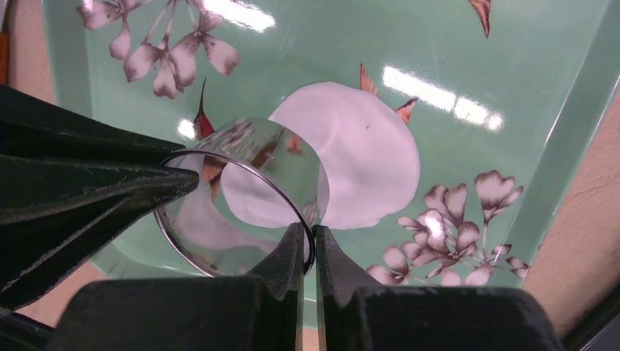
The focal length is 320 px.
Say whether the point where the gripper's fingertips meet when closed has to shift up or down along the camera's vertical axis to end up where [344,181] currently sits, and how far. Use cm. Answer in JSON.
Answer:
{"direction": "up", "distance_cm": 2.5}

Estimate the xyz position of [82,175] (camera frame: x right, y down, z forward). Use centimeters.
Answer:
(-7.1, -0.1, 9.6)

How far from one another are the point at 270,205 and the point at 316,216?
80mm

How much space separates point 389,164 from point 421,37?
75 mm

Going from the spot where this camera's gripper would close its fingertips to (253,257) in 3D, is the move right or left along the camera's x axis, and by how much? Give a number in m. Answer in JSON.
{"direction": "left", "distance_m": 0.034}

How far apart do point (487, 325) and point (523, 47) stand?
0.633ft

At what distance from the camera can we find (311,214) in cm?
13.9

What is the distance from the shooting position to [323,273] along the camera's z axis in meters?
0.09

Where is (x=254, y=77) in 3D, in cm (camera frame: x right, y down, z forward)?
(-3.8, -6.4, 19.7)

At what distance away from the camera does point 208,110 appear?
0.681 ft

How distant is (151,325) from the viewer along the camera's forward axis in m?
0.03

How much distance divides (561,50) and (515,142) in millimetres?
54

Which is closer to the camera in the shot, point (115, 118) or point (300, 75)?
point (300, 75)

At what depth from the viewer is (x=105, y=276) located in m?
0.27

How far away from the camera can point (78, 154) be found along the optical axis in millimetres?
106

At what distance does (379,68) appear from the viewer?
0.19 m

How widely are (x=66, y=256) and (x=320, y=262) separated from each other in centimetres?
9.9

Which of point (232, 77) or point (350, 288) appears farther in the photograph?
point (232, 77)

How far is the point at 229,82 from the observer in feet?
0.66

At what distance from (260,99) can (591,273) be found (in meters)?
0.25

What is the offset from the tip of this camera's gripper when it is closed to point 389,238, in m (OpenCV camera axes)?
(0.053, 0.015, 0.074)

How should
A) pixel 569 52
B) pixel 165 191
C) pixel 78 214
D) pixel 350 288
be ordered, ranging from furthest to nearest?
pixel 569 52, pixel 165 191, pixel 78 214, pixel 350 288

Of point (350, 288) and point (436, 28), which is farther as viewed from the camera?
point (436, 28)

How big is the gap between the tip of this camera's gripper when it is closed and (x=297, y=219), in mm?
74

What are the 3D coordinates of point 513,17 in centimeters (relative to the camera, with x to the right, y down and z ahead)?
(10.7, -8.8, 16.9)

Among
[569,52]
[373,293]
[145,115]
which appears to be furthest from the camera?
[145,115]

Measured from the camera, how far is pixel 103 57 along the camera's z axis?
203 mm
